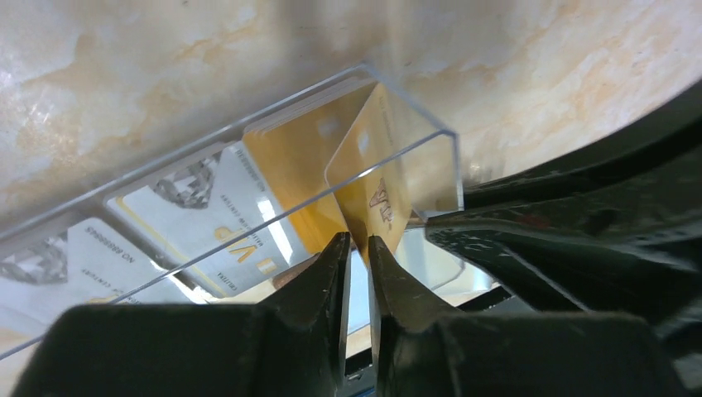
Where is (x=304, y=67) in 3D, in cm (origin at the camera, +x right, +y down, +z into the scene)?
(-2.1, -5.3, 14.5)

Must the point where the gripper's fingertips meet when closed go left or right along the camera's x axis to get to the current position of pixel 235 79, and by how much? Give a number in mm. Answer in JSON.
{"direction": "left", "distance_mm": 47}

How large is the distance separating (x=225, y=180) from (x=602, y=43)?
218mm

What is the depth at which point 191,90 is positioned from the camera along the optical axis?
134mm

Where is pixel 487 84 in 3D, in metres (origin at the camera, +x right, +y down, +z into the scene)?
(0.069, -0.060, 0.189)

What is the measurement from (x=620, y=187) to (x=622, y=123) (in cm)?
22.7

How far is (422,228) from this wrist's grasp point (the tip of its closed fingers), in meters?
0.088

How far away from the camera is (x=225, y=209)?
0.529 feet

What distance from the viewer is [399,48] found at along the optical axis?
0.156 meters

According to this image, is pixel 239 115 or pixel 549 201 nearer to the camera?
pixel 549 201

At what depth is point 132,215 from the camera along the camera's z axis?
14.8cm

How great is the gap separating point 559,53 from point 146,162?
0.698 feet

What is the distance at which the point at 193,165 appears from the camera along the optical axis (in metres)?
0.145

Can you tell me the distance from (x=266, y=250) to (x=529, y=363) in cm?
16.7

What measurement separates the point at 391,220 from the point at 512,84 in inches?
4.09

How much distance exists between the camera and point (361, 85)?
0.507ft

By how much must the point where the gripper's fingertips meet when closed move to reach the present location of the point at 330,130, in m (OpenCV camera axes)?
(-0.011, -0.049, 0.007)

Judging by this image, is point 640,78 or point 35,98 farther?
point 640,78

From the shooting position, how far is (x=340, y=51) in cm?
14.7

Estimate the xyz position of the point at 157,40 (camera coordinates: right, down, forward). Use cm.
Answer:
(-6.7, -5.3, 12.0)

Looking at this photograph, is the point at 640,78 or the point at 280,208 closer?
the point at 280,208

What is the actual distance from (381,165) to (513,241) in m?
0.062

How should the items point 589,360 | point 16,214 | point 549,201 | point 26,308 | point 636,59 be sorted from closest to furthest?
point 589,360
point 549,201
point 16,214
point 26,308
point 636,59

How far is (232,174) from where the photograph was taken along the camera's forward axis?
0.495 ft

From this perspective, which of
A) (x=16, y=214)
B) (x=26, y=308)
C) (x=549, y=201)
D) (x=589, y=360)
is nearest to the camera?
(x=589, y=360)

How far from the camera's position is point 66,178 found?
13.7 cm

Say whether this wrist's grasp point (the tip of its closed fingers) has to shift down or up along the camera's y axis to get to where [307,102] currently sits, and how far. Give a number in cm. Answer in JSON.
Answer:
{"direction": "up", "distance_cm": 6.0}
